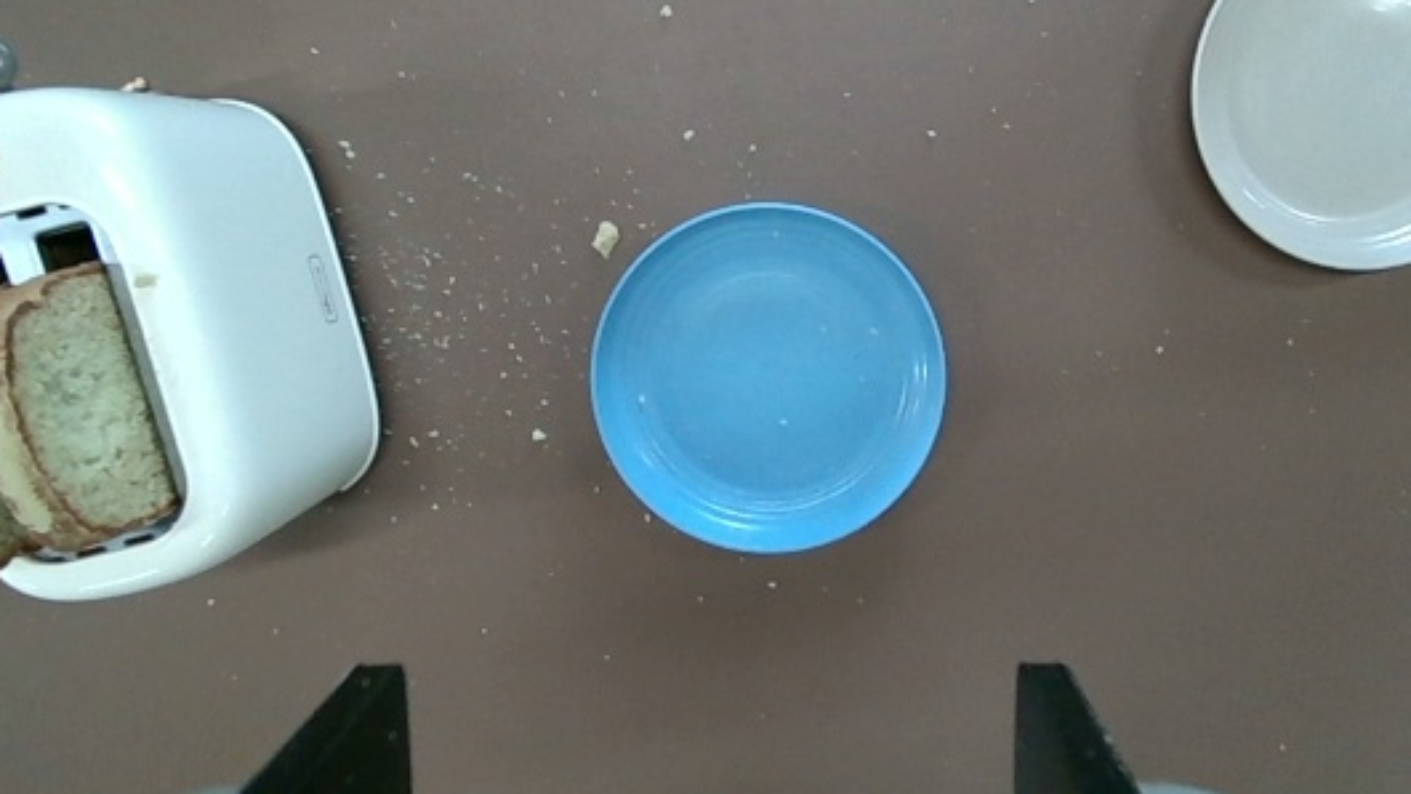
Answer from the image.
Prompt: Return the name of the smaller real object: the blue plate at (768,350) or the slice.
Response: slice

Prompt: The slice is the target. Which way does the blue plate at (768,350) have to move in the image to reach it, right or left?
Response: left

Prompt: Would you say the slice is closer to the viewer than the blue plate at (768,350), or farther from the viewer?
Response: closer

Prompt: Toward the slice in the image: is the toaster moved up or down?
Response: down

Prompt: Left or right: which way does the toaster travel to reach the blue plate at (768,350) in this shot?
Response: right

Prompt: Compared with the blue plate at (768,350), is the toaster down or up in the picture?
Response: up

